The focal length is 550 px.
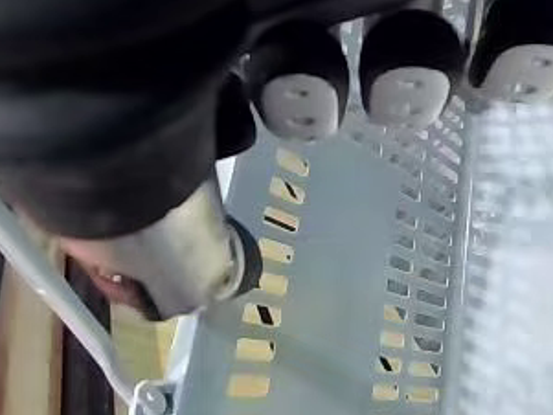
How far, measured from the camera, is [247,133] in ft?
0.35

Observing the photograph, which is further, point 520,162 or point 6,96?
point 520,162

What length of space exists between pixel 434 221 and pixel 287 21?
23.7 centimetres

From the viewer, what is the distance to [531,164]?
302 millimetres

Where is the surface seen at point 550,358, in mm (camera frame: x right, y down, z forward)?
(130, 71, 267)

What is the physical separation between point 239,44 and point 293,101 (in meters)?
0.03

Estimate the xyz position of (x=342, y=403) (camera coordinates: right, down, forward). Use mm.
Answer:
(28, 81, 240)

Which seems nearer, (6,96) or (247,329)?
(6,96)

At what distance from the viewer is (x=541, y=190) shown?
0.29 metres

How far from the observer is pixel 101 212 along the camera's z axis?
0.08m

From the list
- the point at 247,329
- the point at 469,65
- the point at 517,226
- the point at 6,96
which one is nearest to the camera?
the point at 6,96

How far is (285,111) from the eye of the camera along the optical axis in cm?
9.8

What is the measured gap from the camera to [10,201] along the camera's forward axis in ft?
0.25

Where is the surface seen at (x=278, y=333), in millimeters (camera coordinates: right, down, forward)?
(1, 46, 211)

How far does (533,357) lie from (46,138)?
0.27 meters

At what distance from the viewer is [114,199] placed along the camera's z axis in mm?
75

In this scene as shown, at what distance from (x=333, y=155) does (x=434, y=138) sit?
0.10 metres

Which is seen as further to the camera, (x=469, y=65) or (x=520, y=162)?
(x=520, y=162)

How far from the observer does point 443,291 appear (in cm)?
30.3

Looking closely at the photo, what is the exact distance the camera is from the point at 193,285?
0.10 m

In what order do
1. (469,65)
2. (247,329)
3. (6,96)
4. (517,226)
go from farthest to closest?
(517,226)
(247,329)
(469,65)
(6,96)

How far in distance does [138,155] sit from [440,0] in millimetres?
52

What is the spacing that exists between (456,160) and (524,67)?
0.813 feet
